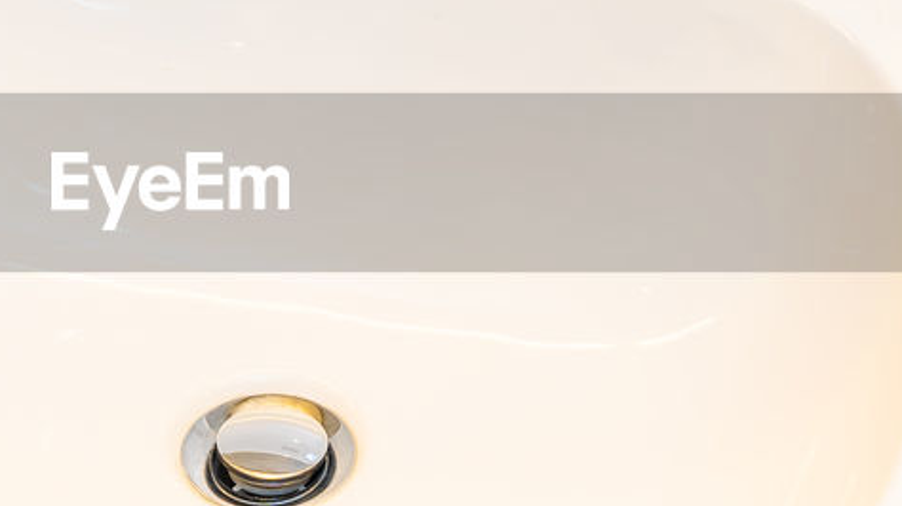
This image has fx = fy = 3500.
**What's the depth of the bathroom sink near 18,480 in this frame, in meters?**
1.178

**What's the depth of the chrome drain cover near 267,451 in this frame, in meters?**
1.182

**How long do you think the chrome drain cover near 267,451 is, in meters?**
0.059

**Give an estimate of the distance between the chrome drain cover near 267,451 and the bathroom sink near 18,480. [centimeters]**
8.4

